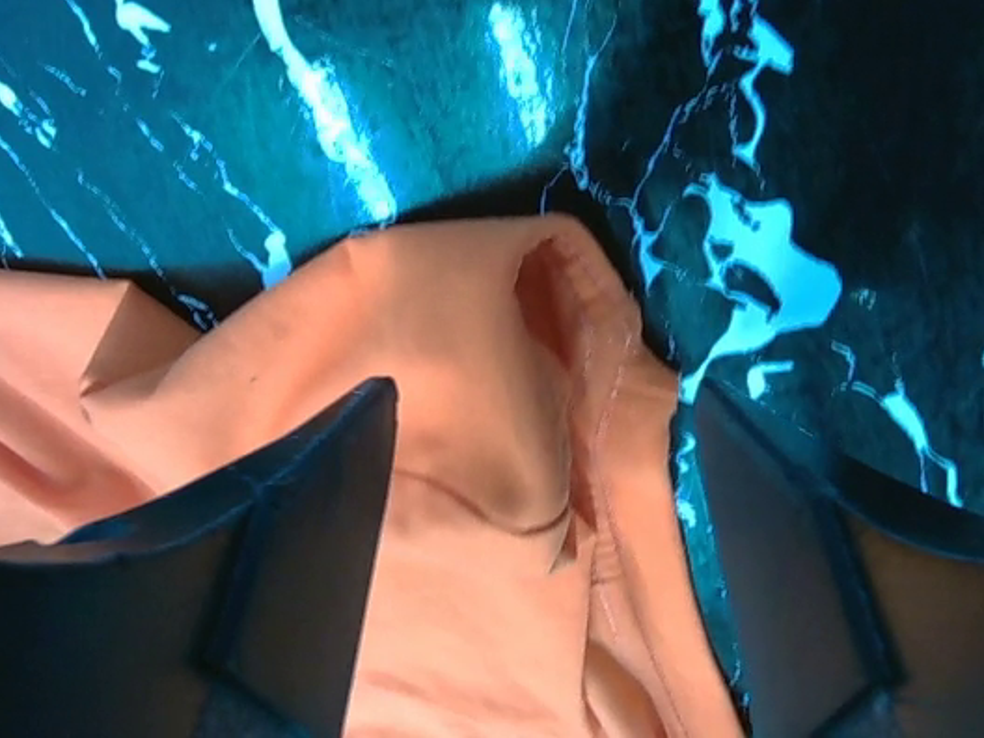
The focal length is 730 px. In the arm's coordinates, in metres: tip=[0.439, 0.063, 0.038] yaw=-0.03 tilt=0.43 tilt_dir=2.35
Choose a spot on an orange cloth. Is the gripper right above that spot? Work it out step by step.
Orange cloth: at (533, 612)
Where the gripper would land: (563, 353)
Gap right in the image ≈ -0.011 m
Gap up in the image ≈ -0.104 m
Image right, in the arm's axes = (cos(yaw), sin(yaw)) = (cos(-0.03), sin(-0.03)) = (1.000, -0.030)
Image up, in the arm's axes = (-sin(yaw), cos(yaw)) = (0.030, 1.000)
Move = gap right × image right + gap up × image up = -0.011 × (1.000, -0.030) + (-0.104) × (0.030, 1.000) = (-0.014, -0.104) m
New position = tip + move = (0.439, 0.063) + (-0.014, -0.104) = (0.425, -0.041) m
Length of the move = √((-0.014)² + (-0.104)²) = 0.105 m
Lined up (within 0.02 m)? 0.105 ≥ 0.02, so no
